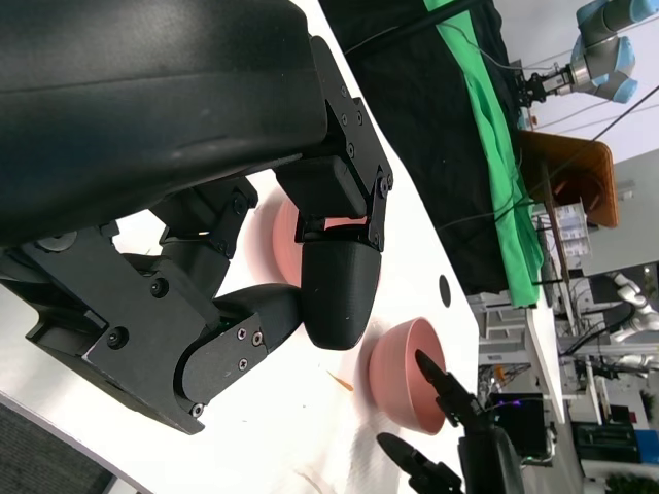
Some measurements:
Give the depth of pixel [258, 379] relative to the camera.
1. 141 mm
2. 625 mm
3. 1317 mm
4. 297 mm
4
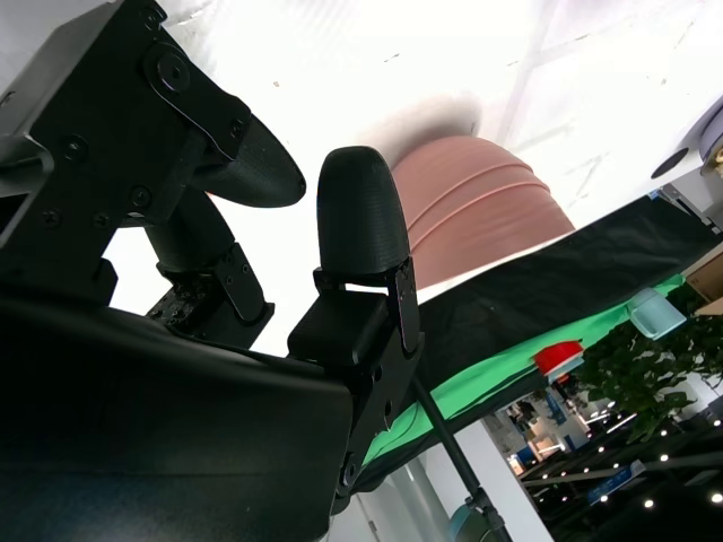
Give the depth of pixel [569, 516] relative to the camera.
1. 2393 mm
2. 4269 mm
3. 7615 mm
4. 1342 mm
2
